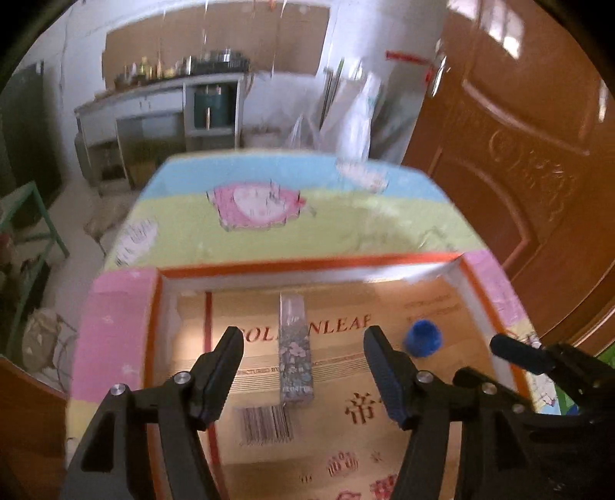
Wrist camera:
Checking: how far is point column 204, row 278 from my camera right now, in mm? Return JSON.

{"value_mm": 174}

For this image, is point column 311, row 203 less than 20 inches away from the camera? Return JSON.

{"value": true}

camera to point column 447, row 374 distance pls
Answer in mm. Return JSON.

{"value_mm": 160}

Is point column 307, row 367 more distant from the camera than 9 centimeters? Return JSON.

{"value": true}

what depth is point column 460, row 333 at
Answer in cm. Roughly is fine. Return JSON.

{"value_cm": 19}

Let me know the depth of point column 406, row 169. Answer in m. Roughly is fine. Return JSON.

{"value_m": 0.46}

